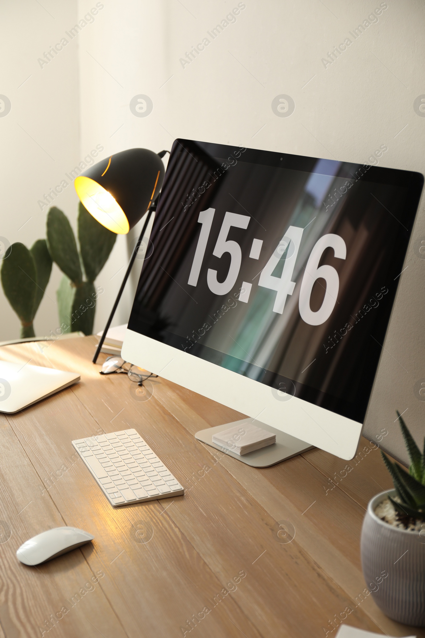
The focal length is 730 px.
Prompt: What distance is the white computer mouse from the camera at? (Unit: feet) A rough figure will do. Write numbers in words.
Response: three feet

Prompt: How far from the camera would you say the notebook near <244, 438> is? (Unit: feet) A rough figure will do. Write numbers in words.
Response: four feet

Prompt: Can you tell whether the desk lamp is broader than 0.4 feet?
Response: yes

